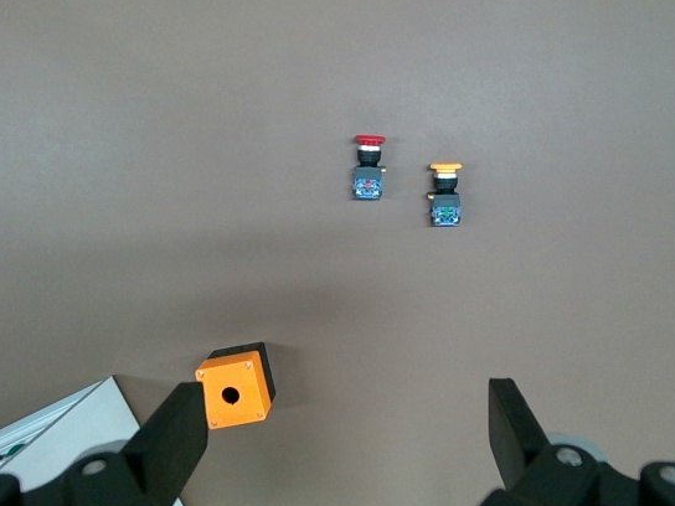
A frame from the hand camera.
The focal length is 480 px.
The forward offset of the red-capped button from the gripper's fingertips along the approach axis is 43 centimetres.
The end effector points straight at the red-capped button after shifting 0 centimetres right and 10 centimetres up.
